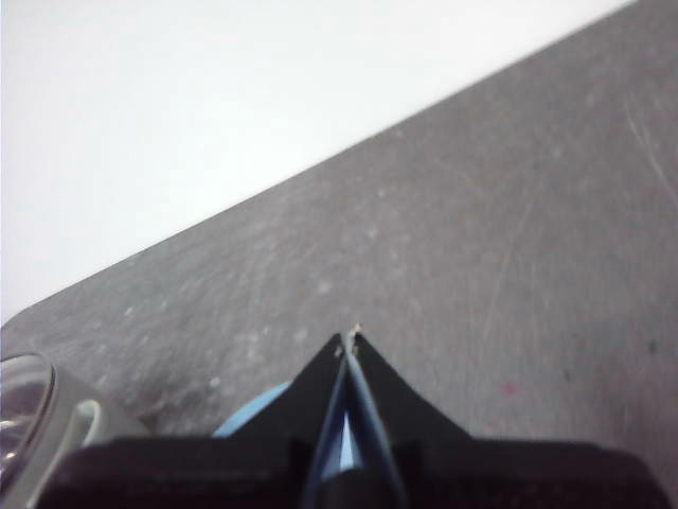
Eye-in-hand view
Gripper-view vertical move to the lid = down
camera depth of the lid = 41 centimetres
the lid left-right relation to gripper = left
